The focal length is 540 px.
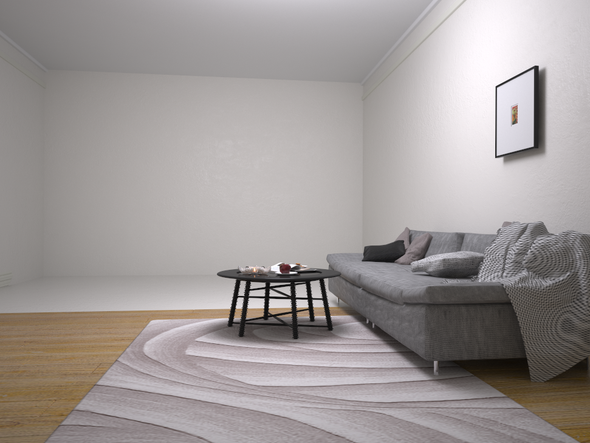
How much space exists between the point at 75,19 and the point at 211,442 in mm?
5930

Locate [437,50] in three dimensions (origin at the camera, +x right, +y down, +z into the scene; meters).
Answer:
(1.52, -1.82, 5.68)

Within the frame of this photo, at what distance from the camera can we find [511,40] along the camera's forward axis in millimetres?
4136

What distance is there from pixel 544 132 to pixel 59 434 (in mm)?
3392

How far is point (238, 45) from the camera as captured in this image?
724 cm

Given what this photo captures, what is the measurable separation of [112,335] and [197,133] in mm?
5319

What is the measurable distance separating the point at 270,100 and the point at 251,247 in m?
2.44

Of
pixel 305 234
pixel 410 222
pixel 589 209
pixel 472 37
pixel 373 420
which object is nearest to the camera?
pixel 373 420

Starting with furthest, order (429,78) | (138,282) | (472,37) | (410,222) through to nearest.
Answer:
(138,282), (410,222), (429,78), (472,37)

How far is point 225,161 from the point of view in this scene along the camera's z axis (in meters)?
8.82

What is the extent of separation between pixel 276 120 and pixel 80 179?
324 cm

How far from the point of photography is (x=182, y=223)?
8.75 metres

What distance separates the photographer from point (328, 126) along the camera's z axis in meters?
9.01

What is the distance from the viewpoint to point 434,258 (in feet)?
12.1

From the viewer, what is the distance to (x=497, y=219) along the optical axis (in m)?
4.34

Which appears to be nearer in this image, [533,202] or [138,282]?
[533,202]

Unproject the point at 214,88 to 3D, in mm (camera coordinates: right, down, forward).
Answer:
(-1311, -2161, 8808)

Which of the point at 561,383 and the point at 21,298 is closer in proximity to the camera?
the point at 561,383

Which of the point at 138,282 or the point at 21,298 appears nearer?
the point at 21,298

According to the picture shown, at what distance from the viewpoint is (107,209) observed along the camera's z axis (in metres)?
8.62

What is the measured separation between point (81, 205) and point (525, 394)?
7582 millimetres

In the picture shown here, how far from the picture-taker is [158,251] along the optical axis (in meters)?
8.70

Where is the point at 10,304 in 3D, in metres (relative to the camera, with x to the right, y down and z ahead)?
(-2.88, 0.84, 5.57)
